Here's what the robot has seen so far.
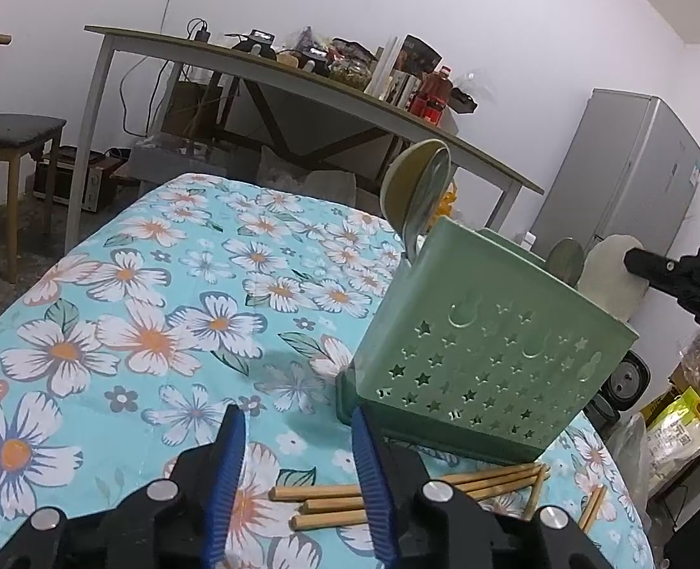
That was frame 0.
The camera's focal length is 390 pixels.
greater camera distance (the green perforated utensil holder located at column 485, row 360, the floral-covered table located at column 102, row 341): The green perforated utensil holder
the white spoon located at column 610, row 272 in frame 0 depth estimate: 25.3 cm
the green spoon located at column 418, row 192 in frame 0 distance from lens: 22.1 cm
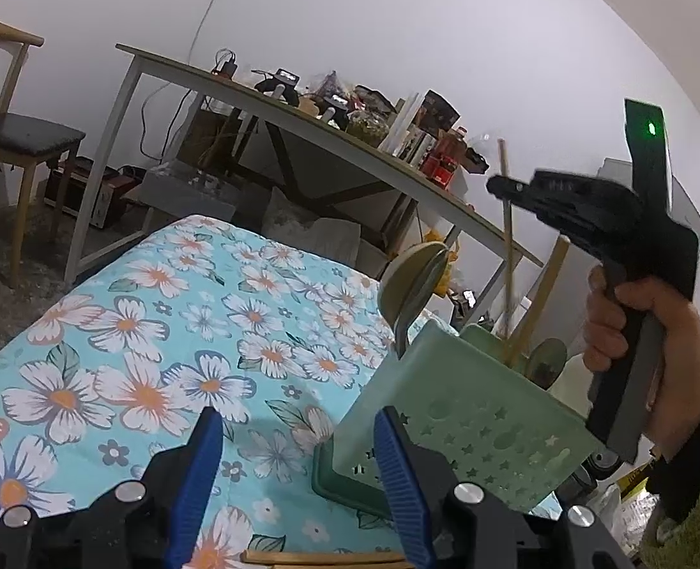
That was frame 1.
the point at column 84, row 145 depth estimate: 147.2 cm
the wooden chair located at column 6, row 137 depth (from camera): 67.2 cm
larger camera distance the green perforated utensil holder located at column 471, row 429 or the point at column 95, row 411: The green perforated utensil holder located at column 471, row 429
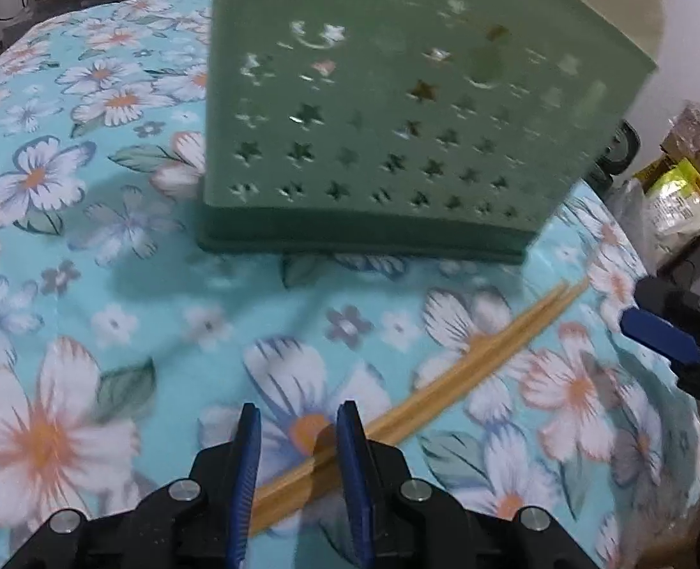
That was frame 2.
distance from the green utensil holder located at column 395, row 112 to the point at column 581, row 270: 18.3 cm
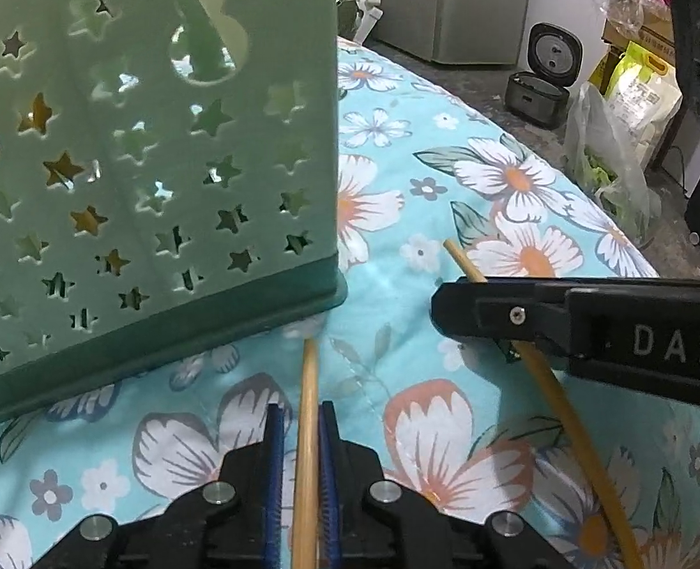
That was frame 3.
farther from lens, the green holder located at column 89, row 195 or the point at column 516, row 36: The point at column 516, row 36
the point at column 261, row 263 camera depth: 12.5 cm
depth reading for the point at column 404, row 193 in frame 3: 18.8 cm
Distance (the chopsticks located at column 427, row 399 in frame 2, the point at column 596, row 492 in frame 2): 10.5 cm
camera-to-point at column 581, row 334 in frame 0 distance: 22.8 cm
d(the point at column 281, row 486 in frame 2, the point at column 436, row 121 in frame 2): 13.8 cm
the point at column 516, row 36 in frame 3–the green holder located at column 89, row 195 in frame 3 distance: 237.6 cm
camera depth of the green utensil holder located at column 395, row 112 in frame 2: 13.1 cm
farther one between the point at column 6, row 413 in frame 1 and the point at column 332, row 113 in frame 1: The point at column 332, row 113 in frame 1
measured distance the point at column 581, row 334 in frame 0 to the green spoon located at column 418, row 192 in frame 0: 14.2 cm
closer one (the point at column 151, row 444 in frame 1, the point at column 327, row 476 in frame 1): The point at column 151, row 444 in frame 1
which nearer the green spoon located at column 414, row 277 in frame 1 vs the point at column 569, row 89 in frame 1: The green spoon located at column 414, row 277 in frame 1
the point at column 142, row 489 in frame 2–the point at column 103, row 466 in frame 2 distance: 1.5 cm
